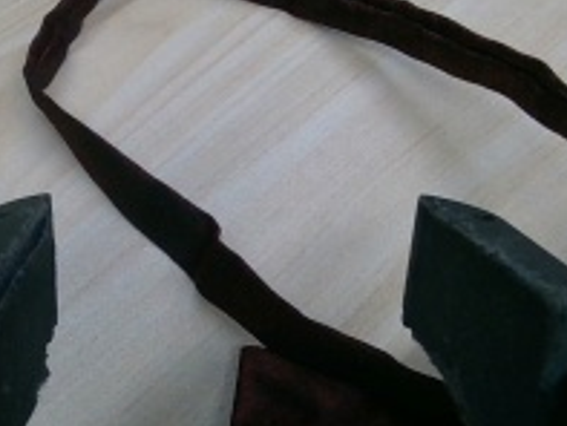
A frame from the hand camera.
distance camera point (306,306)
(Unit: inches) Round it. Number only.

6

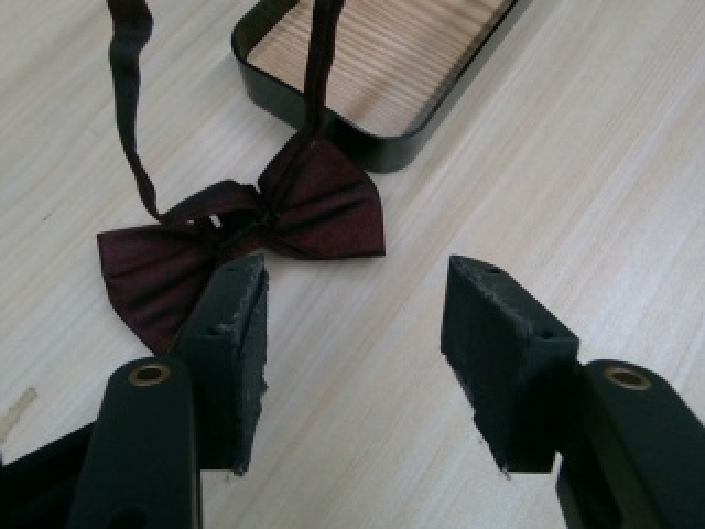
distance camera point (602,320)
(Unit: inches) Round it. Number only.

8

